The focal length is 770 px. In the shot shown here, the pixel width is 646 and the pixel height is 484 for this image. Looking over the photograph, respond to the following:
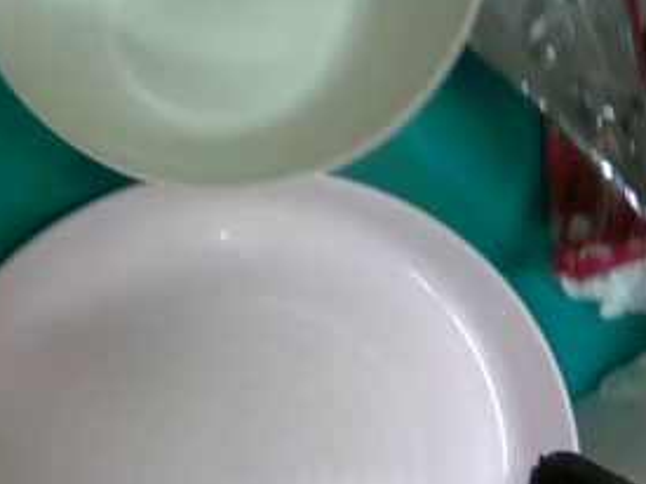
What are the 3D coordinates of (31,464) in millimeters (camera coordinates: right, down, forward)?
(-83, 64, 210)

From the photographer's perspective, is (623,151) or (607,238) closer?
(623,151)

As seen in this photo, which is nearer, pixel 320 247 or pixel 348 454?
pixel 320 247

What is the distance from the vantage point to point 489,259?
0.785 ft

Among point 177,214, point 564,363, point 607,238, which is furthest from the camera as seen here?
point 564,363

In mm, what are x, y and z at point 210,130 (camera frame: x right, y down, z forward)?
(-31, -30, 206)

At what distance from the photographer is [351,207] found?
0.687 ft

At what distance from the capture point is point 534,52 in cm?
20.1

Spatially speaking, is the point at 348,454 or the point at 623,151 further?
the point at 348,454

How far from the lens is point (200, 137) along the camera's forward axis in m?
0.203

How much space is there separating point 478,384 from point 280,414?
58mm

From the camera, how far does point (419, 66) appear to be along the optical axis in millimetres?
186

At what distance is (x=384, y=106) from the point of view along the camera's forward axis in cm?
18.5

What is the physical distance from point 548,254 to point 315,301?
0.072 metres

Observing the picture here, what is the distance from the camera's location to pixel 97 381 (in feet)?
0.696

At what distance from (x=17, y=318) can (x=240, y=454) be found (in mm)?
77

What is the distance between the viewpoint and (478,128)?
0.767ft

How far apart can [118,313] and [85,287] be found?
1.3 centimetres

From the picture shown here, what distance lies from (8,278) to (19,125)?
0.042 metres

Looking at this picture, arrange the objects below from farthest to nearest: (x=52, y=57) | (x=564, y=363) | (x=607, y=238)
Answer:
(x=564, y=363) > (x=607, y=238) > (x=52, y=57)

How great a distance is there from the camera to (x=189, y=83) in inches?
8.10

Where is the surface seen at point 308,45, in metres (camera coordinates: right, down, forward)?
(-0.004, -0.054, 0.212)

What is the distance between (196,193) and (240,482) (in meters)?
0.089
